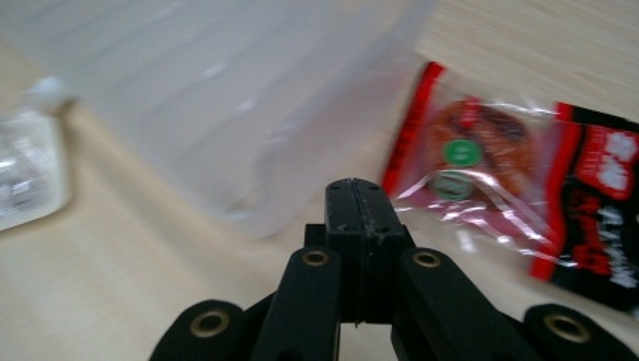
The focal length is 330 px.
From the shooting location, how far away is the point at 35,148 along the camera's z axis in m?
0.189

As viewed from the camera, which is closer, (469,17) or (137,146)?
(137,146)

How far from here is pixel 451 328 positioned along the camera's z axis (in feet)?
0.165

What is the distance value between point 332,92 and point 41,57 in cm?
22.0

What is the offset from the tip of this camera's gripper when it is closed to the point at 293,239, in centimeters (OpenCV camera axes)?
(-2.3, 2.5, 6.3)

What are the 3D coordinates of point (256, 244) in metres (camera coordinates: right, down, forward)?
(-0.033, 0.034, 0.175)

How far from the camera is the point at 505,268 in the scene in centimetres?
16.7

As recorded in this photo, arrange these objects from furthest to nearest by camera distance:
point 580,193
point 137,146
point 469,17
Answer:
point 469,17 → point 137,146 → point 580,193

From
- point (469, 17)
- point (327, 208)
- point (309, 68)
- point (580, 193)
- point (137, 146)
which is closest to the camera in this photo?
point (327, 208)

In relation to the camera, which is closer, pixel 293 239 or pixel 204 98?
pixel 293 239

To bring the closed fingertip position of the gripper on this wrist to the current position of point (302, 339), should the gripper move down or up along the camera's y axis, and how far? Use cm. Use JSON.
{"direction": "down", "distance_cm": 1.7}

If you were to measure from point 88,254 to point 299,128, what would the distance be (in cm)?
13.7

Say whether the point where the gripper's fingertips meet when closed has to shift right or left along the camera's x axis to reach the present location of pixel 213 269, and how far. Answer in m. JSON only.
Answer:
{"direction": "left", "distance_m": 0.063}

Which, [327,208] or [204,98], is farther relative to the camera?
[204,98]

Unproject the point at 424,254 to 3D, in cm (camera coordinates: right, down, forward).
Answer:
(2.3, 1.6, 7.2)

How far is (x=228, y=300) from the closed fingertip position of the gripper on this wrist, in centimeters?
9.0

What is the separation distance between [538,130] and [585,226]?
0.188 ft

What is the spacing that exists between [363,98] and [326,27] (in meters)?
0.076

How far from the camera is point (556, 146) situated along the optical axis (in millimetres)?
182

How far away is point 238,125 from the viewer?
21.0cm

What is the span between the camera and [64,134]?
0.210m

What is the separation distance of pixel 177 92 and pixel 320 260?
0.641ft

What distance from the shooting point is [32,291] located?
16.4cm

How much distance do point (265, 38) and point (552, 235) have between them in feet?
0.738

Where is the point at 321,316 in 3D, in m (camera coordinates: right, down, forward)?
(0.000, 0.022, 0.054)

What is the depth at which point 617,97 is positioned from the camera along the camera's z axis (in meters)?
0.222

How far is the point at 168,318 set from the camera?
0.516ft
